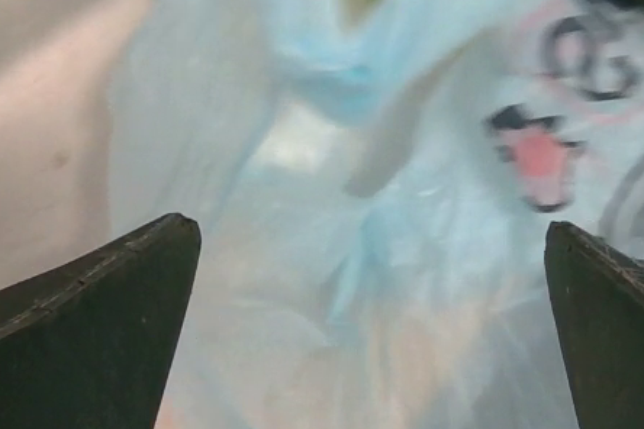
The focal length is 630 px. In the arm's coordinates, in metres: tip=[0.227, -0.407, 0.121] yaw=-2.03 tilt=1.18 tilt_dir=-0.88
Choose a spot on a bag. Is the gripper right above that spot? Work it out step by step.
Bag: at (377, 144)
Where the gripper would land: (168, 231)
Gap right in the image ≈ 0.082 m
Gap up in the image ≈ 0.038 m
Image right, in the arm's axes = (cos(yaw), sin(yaw)) = (cos(-2.03), sin(-2.03)) = (-0.443, -0.896)
Image up, in the arm's axes = (-sin(yaw), cos(yaw)) = (0.896, -0.443)
Move = gap right × image right + gap up × image up = 0.082 × (-0.443, -0.896) + 0.038 × (0.896, -0.443) = (-0.002, -0.090) m
Goal = tip + move = (0.227, -0.407) + (-0.002, -0.090) = (0.225, -0.497) m
Distance to move = √((-0.002)² + (-0.090)²) = 0.090 m
Lined up (within 0.02 m)? 0.090 ≥ 0.02, so no
